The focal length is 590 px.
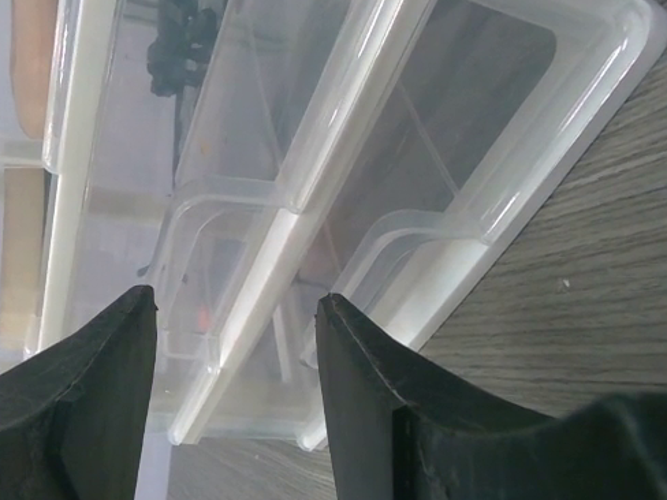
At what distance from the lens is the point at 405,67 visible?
0.15 metres

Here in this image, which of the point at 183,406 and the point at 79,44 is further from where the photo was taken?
the point at 183,406

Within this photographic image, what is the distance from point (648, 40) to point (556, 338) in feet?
0.27

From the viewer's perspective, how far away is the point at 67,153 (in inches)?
5.42

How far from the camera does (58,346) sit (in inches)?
3.87

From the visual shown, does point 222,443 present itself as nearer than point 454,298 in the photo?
No

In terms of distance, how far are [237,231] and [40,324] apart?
7.6 cm

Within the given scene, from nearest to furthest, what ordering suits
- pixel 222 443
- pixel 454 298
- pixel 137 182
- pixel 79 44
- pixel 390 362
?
pixel 390 362, pixel 79 44, pixel 137 182, pixel 454 298, pixel 222 443

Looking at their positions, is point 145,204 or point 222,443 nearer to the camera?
point 145,204

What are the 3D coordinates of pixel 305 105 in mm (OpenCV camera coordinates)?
(-7, -36, 149)

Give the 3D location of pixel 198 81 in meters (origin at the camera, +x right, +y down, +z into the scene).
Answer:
(-0.033, -0.041, 0.139)

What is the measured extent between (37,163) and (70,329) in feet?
0.21

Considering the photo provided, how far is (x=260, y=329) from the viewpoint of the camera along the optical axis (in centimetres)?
20.3

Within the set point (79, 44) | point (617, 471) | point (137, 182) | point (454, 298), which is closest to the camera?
point (617, 471)

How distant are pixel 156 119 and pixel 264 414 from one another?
0.518ft

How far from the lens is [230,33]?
5.25 inches

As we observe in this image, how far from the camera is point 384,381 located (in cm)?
8.9

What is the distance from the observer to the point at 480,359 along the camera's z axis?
0.20 m

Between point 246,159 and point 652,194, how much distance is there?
10.2 cm

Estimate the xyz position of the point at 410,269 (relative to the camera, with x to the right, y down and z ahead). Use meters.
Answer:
(0.026, 0.007, 0.212)

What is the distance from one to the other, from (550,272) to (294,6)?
0.353ft

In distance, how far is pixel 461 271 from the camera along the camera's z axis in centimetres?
20.6

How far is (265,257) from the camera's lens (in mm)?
179
